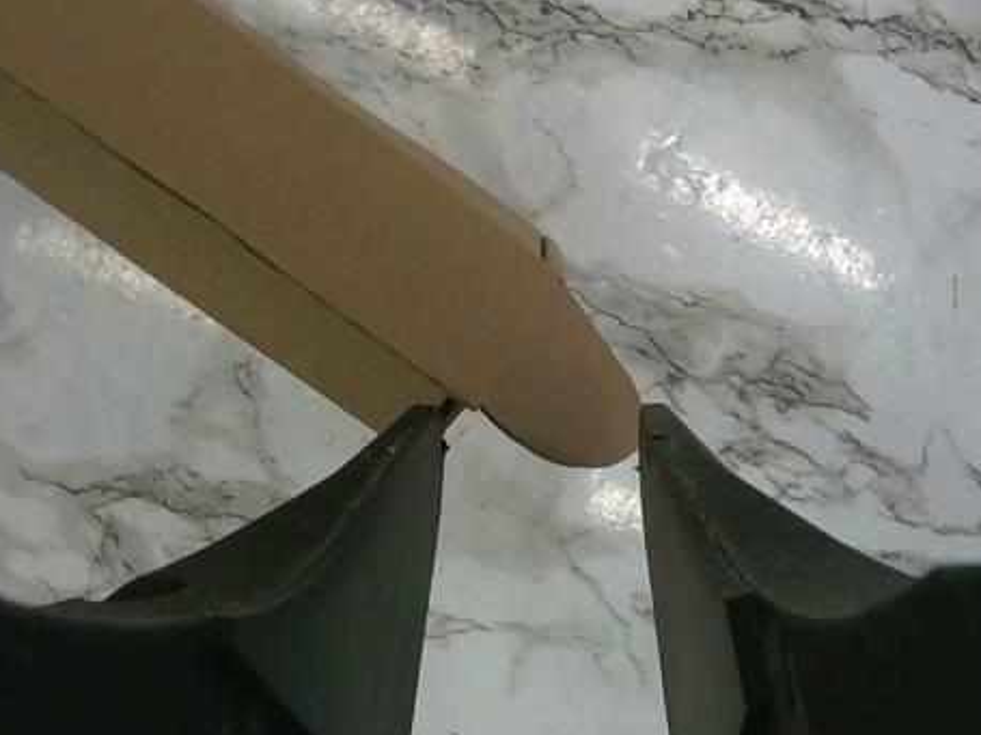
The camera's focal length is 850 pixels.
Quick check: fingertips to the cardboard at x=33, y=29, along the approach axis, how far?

4.9 cm in the pointing direction.

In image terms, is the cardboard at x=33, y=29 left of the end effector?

yep

